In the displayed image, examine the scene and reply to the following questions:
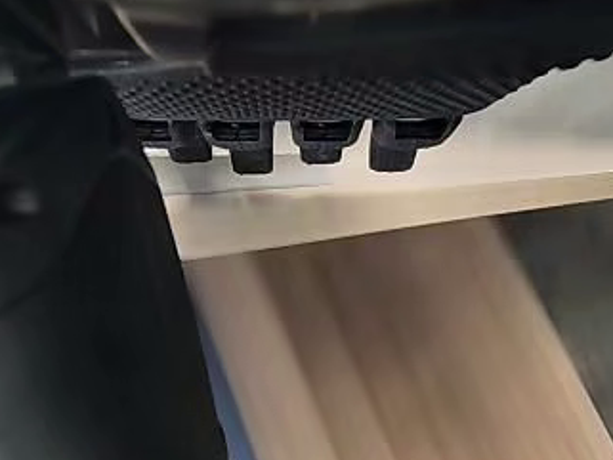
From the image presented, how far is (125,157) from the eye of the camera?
0.059m

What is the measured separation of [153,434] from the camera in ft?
0.195

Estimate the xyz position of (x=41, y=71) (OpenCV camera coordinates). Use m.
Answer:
(-0.023, -0.014, 0.053)

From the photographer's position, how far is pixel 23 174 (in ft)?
0.162

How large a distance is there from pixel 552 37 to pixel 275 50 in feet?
0.091

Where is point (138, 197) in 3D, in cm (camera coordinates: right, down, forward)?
(-1.7, -0.3, 6.0)

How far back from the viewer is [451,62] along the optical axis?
64mm

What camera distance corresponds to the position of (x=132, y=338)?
5.7 centimetres

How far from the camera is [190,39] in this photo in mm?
56

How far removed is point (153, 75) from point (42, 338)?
3.0 cm

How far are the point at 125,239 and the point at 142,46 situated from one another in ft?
0.060

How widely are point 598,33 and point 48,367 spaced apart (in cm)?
6.2

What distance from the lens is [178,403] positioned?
0.208ft

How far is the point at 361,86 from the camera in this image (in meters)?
0.071

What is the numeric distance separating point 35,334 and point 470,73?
0.053m

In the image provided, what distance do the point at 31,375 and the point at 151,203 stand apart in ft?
0.071

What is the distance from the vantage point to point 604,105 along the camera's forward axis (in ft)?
2.487

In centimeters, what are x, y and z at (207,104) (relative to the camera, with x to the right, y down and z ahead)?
(-1.2, -1.5, 7.4)
